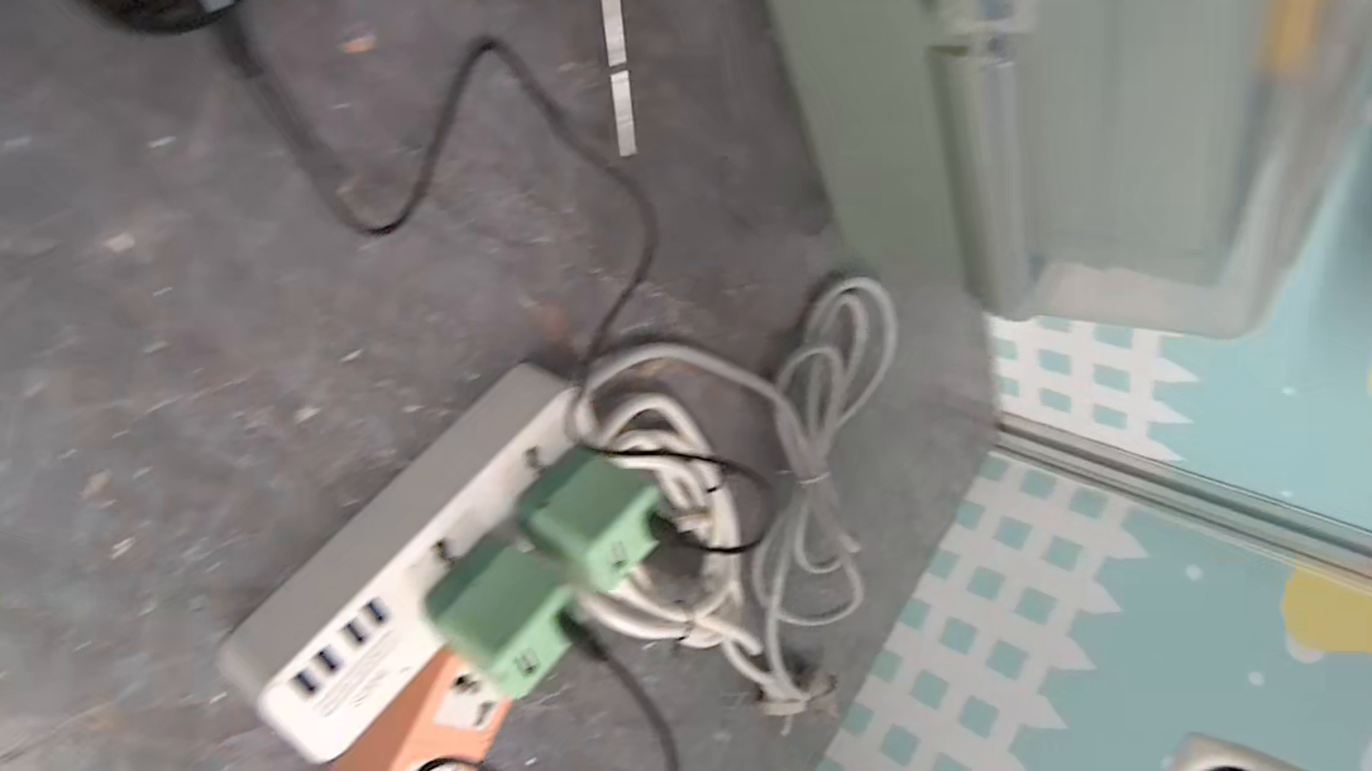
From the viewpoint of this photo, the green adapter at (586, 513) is 319 millimeters away.
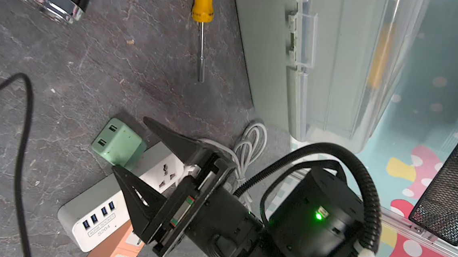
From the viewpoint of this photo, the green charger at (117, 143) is 286 millimeters away.
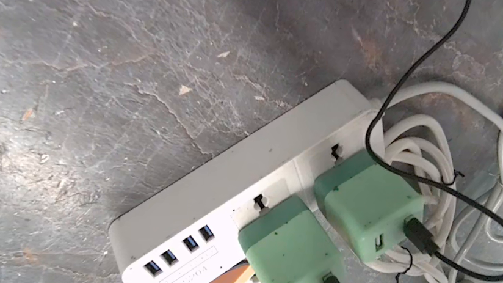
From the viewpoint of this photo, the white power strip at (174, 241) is 203 millimeters away.
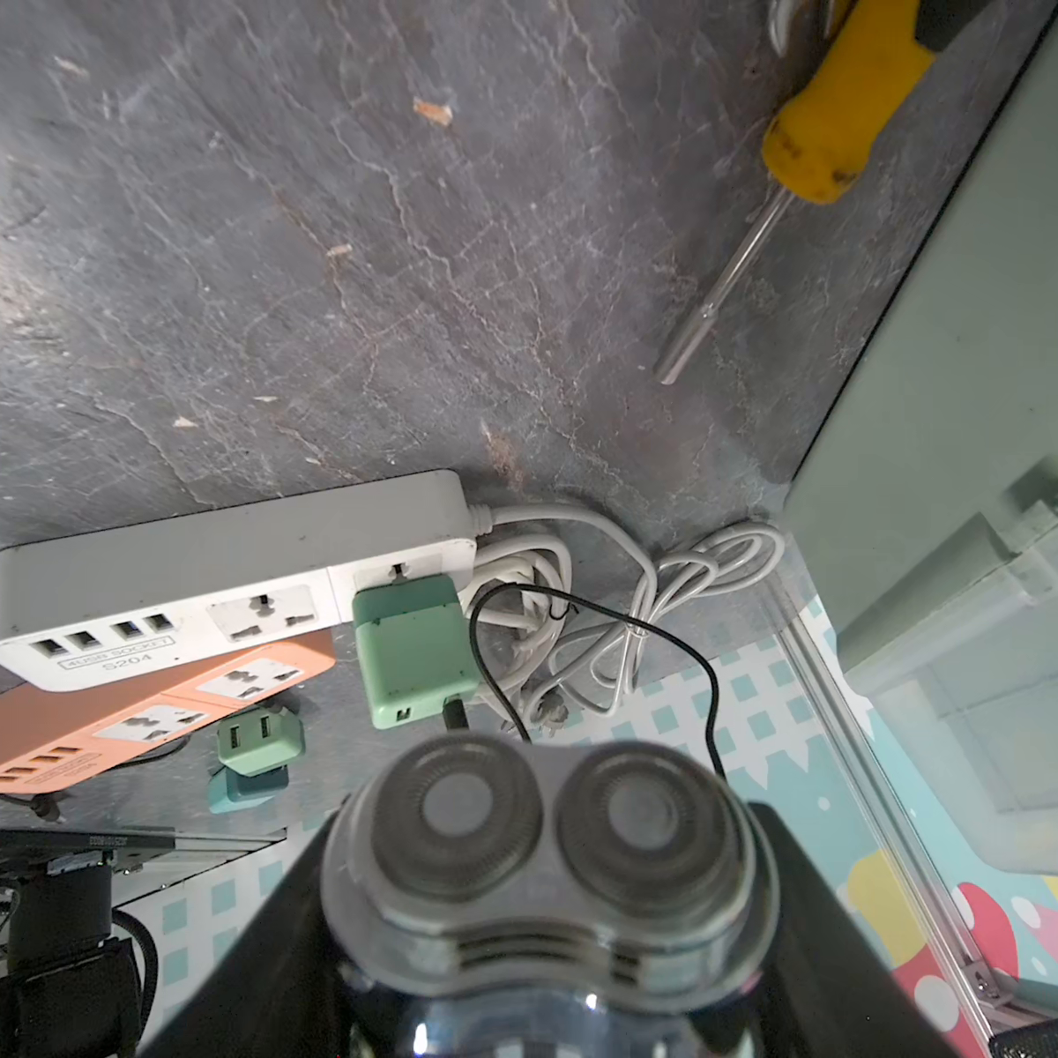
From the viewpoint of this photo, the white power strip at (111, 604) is 191 millimeters away.
